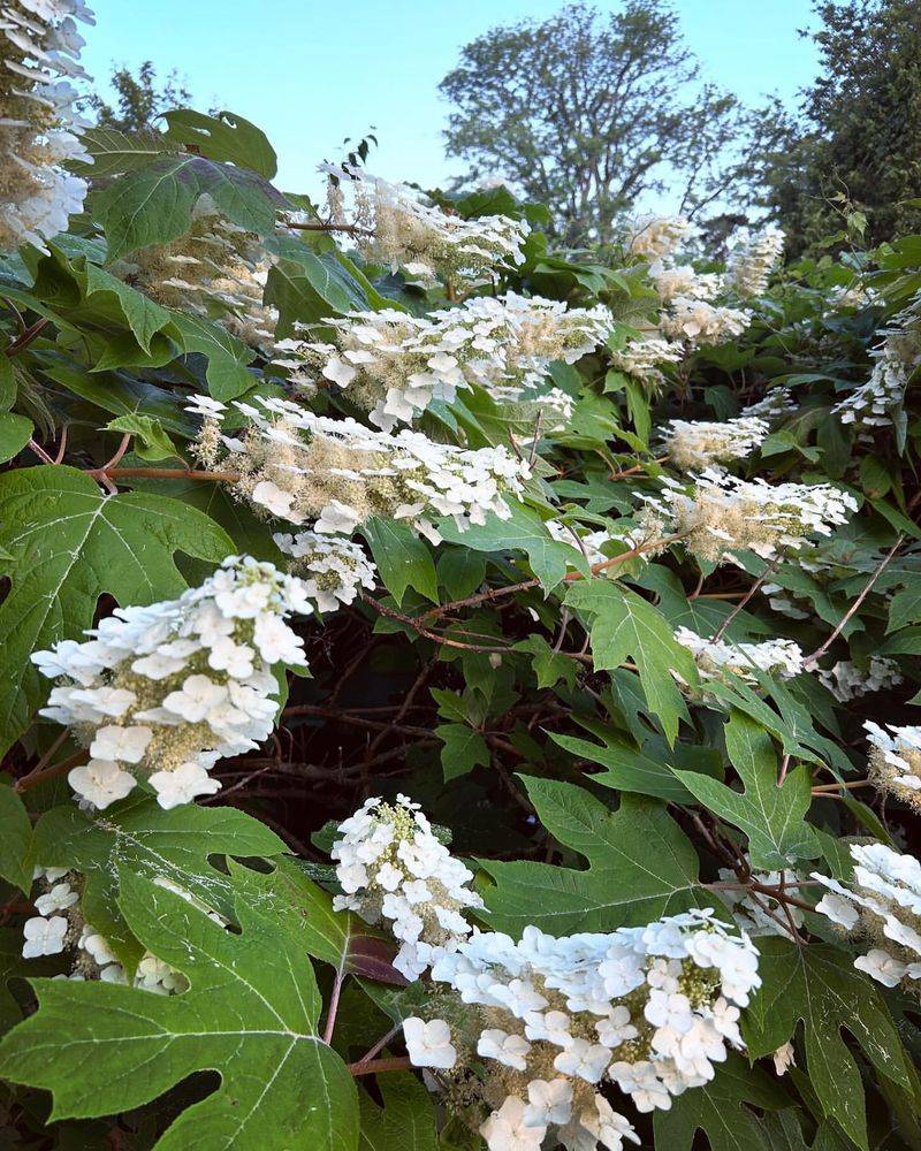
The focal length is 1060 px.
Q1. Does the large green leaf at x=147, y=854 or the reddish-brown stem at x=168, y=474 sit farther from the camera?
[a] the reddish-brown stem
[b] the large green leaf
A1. [a]

